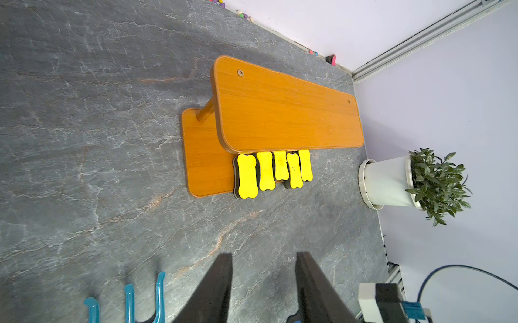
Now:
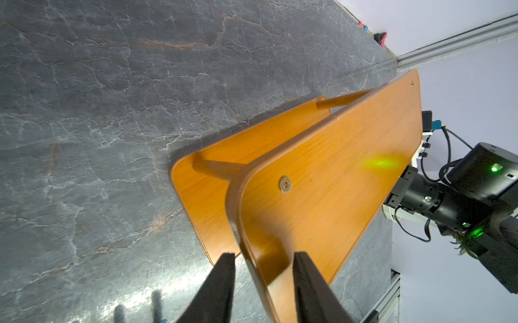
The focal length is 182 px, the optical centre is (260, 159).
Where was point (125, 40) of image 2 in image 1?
[128, 80]
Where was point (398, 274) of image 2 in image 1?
[397, 265]
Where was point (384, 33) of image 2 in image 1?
[333, 55]
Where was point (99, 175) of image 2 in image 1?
[113, 166]
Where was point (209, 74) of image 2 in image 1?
[187, 96]
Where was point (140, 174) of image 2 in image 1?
[141, 166]
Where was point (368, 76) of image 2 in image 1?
hidden
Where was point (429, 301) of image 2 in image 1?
[430, 287]
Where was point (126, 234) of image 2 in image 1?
[132, 209]
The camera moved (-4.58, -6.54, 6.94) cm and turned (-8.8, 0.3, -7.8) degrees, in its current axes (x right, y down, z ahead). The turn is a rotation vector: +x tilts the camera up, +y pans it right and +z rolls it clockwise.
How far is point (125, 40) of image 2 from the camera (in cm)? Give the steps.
Same point in image 1: (128, 80)
Lens distortion: small, but non-square pixels can throw off triangulation
Depth ≈ 16.6 cm
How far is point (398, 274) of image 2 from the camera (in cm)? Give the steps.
Same point in image 1: (397, 265)
Lens distortion: small, but non-square pixels can throw off triangulation
Depth ≈ 67.0 cm
